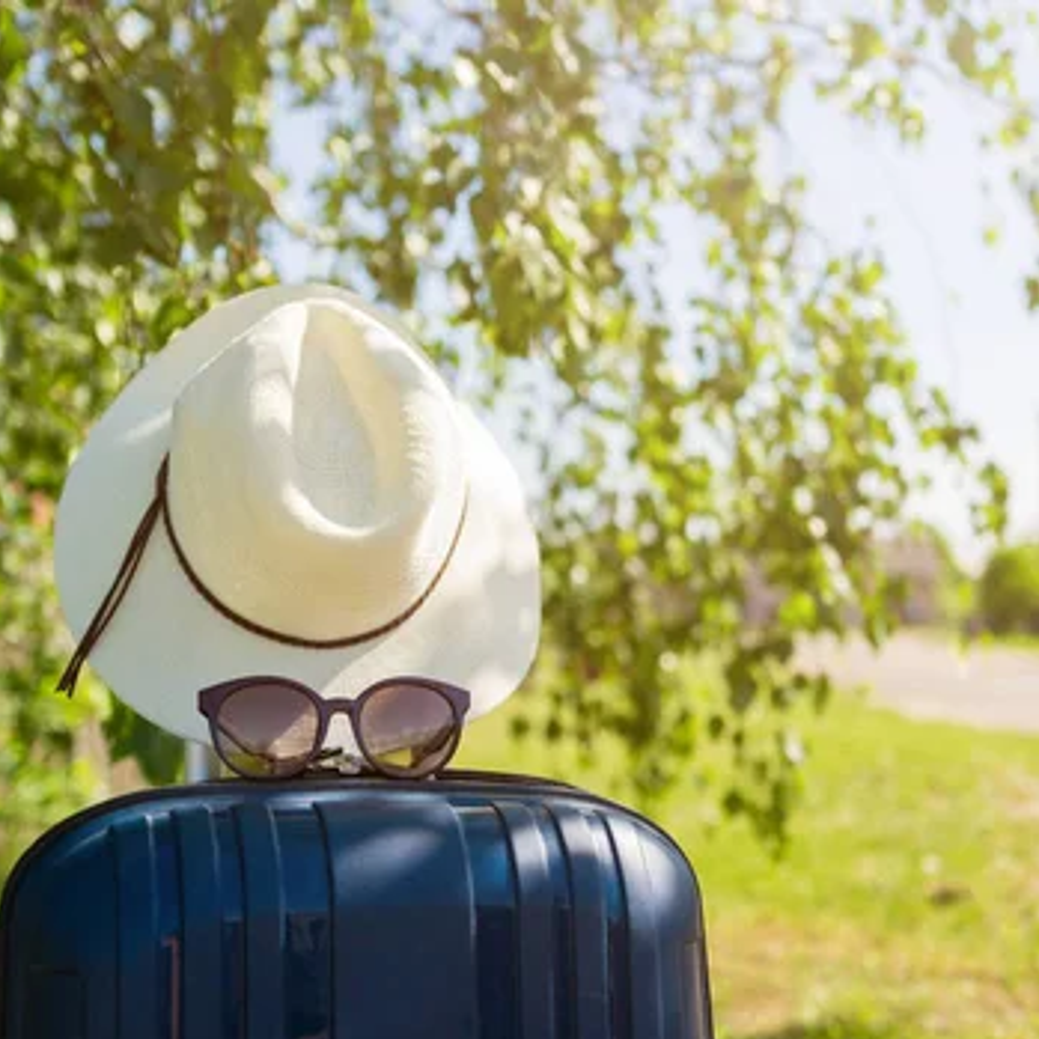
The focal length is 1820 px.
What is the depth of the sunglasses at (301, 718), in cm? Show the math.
Edge pixels: (199, 707), (470, 707)
Real span ≈ 27.2 cm
Span in pixels = 470 − 199 = 271 px
Depth = focal length × real span ÷ span in pixels = 1820 × 27.2 ÷ 271 = 182.7 cm
